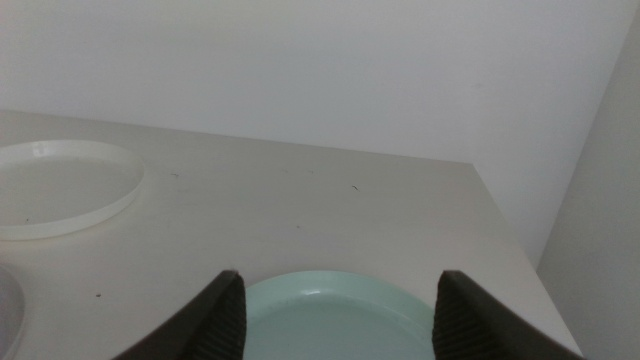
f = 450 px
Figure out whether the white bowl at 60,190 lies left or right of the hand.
left
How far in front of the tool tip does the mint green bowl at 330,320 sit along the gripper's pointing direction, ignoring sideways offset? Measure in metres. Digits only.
0.182
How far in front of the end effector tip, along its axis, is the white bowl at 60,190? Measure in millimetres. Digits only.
336
